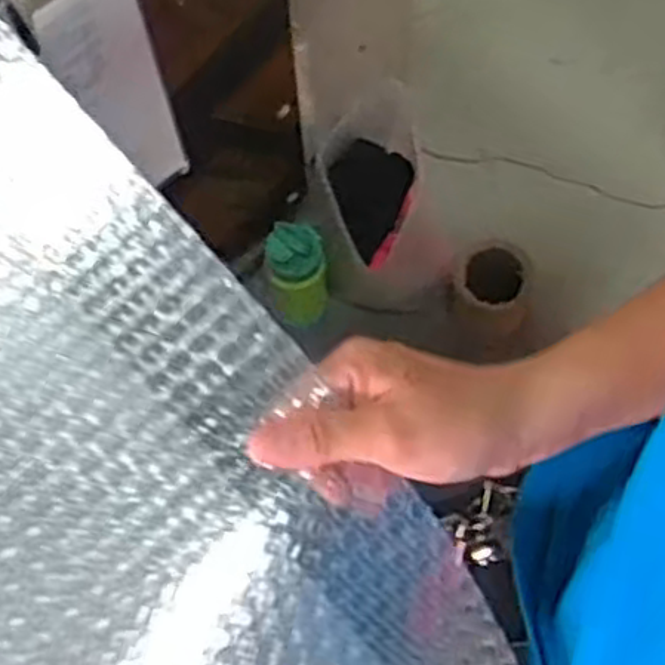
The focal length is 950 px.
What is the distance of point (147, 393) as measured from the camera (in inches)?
15.18

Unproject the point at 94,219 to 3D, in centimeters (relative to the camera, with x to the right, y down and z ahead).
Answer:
(-10.2, -4.8, 40.1)

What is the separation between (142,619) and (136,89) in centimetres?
50.1

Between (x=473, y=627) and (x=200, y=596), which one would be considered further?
(x=473, y=627)

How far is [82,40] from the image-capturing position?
0.68 metres

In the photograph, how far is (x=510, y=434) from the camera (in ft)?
1.26

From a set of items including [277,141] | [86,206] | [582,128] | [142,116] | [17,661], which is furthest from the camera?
[582,128]

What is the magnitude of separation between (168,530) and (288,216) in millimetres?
796

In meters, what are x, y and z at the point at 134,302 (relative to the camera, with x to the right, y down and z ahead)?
(-0.083, -0.013, 0.395)

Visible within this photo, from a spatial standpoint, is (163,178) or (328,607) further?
(163,178)

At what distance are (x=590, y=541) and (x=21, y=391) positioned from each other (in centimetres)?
25.3

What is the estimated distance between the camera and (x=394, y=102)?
111.0cm

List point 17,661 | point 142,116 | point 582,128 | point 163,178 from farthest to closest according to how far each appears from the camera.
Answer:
point 582,128
point 163,178
point 142,116
point 17,661

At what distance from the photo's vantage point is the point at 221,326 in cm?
38.9

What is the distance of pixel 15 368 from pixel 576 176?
1113 mm

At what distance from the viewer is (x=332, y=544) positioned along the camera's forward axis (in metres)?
0.38

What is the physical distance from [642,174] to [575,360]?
1045 millimetres

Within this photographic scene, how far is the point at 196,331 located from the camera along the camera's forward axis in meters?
0.39

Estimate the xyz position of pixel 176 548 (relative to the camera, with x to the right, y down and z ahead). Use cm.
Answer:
(-6.1, 8.3, 37.2)

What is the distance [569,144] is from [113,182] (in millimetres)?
1076

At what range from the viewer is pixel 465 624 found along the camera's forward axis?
41.3cm

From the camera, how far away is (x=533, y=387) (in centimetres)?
39.1
